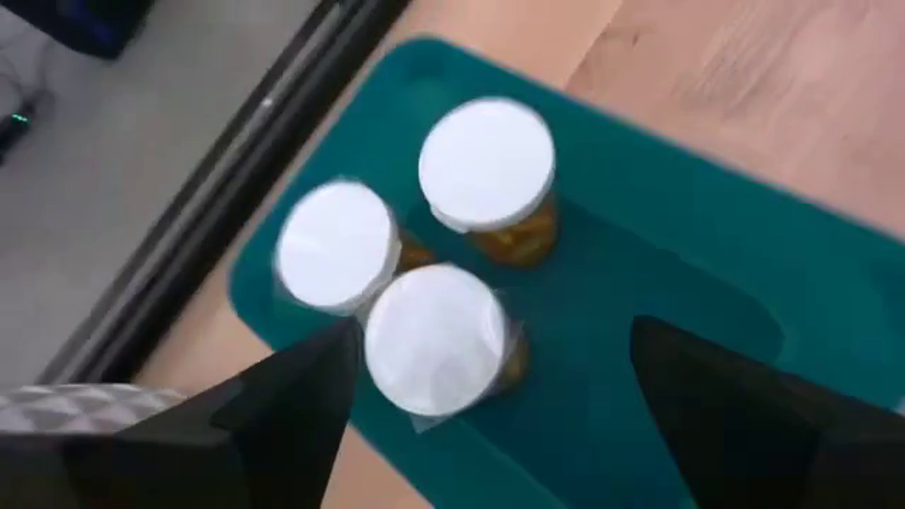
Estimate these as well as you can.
- Could you check if the round white cap at (x=337, y=246) is to the left or right of the teal bin at (x=693, y=248) in this image?
- left
- Quick one: the round white cap at (x=337, y=246) narrower than 2 centimeters?
- no
